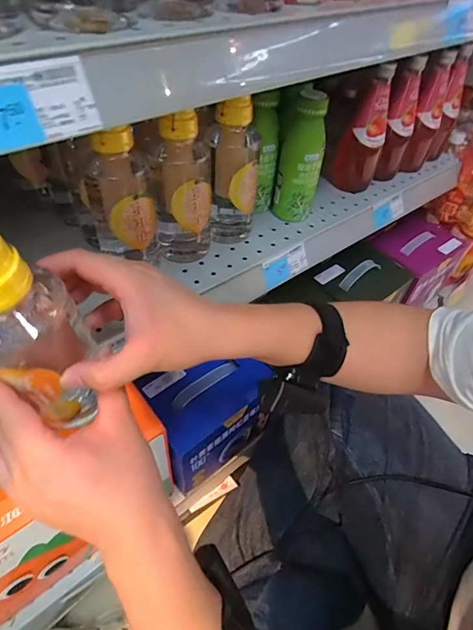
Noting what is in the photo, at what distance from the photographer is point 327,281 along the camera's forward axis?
2.242 feet

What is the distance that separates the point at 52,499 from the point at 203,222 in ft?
1.090

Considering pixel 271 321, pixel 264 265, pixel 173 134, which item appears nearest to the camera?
pixel 271 321

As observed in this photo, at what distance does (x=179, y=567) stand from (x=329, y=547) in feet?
1.224

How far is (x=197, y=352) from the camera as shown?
0.295 m

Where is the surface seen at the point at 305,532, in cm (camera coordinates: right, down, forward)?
(9.7, 30.5, 55.4)

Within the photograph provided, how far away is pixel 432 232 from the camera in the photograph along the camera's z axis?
0.780 m

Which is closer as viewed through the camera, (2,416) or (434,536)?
(2,416)

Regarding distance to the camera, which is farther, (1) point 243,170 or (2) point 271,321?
(1) point 243,170

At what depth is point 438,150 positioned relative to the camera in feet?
2.346

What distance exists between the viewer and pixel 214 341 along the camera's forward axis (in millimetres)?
300

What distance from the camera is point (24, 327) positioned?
0.809 feet

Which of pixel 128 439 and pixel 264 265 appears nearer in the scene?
pixel 128 439

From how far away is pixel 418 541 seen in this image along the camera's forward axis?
0.507 metres

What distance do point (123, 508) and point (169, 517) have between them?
35 mm

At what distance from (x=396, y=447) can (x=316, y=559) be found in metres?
0.189

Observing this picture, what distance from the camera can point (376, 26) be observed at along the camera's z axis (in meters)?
0.393

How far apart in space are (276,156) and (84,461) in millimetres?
443

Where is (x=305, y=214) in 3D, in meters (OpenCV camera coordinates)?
(0.099, -0.144, 0.567)

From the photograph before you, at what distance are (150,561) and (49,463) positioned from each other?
0.090 meters

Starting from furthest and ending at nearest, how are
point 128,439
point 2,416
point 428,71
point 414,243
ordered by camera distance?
point 414,243 > point 428,71 > point 128,439 > point 2,416

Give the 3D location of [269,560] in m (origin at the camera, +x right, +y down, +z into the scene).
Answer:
(0.045, 0.330, 0.529)

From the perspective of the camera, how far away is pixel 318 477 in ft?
1.802
